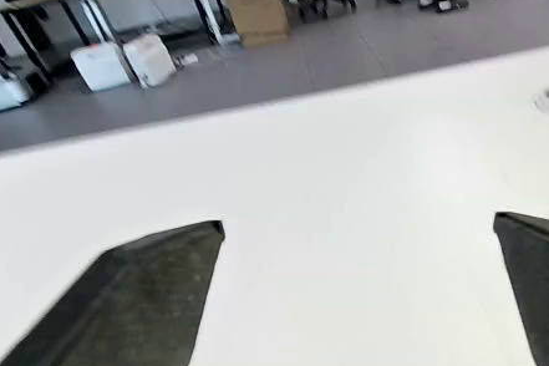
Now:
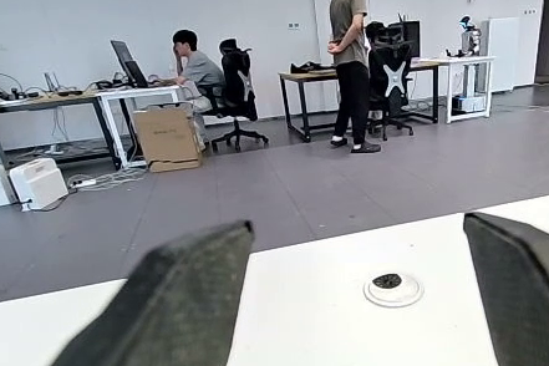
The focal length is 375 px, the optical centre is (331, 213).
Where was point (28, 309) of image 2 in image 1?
[209, 127]
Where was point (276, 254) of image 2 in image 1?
[420, 80]
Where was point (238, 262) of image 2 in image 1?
on the gripper
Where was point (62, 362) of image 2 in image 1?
on the gripper
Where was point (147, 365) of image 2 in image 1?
on the gripper
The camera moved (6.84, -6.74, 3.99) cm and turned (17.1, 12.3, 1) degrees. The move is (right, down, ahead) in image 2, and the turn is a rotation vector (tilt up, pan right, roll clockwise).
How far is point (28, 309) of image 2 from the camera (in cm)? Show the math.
Same point in image 1: (209, 127)
Lens distortion: small
Corrected for the turn = (209, 127) rotated by (-17.1, -12.3, -1) degrees = (115, 241)
Disparity in x = 115 − 28 = 87 px
Pixels from centre = 115 − 331 = -216 px
Depth = (focal length × move right − pixels from centre × move ahead) / disparity = (375 × 6.84 − (-216) × 3.99) / 87 = (2565 − (-861.84)) / 87 = 3426.84 / 87 = 39.4 cm
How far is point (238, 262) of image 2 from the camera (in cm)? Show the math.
Same point in image 1: it moves with the camera, so can't triangulate
Estimated depth ≈ 9.1 cm
